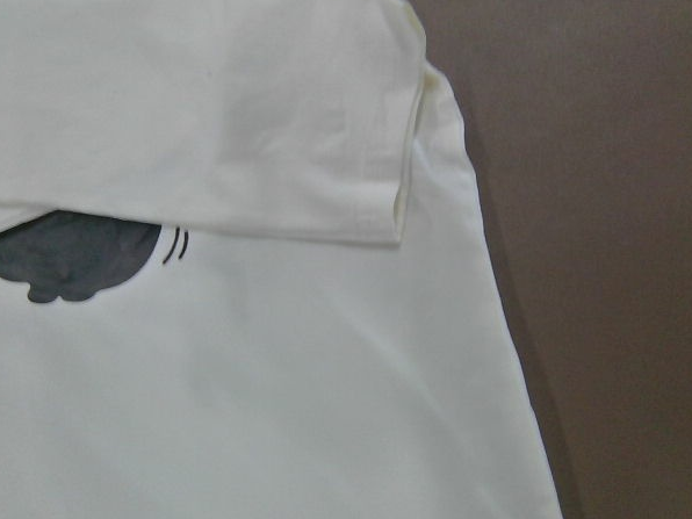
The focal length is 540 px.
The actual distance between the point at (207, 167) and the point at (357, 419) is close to 0.151 meters.
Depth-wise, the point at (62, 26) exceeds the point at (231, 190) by 0.053 meters.
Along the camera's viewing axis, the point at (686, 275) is 0.214 meters out.
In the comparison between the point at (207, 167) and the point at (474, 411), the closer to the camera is the point at (474, 411).
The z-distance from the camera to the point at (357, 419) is 0.247 meters.
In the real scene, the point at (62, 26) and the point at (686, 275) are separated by 0.369 meters, point to point.
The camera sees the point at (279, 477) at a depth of 0.254 meters.
